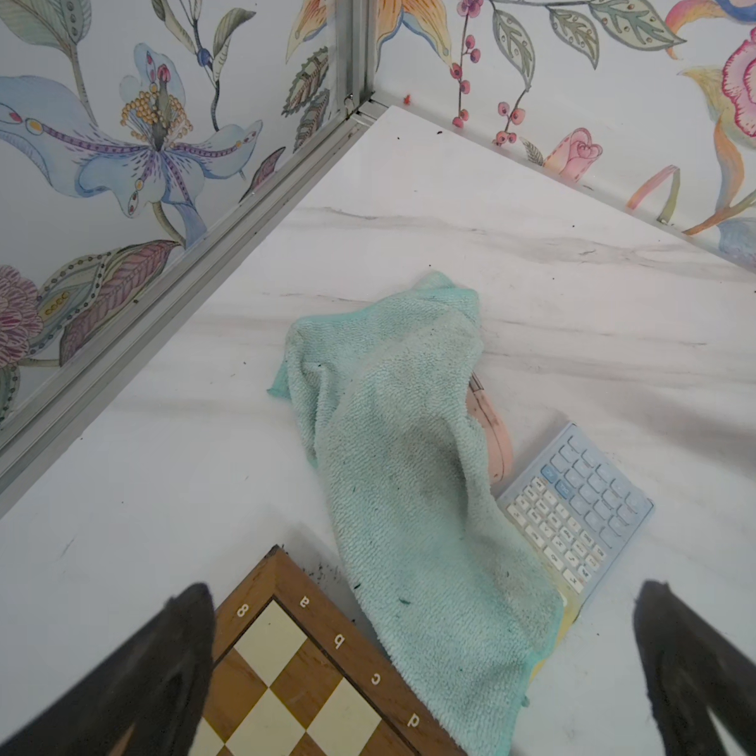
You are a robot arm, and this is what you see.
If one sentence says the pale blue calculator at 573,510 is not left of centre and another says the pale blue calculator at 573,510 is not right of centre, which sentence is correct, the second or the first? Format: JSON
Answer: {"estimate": "the first"}
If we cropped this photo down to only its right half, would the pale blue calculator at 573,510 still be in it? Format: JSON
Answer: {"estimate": "yes"}
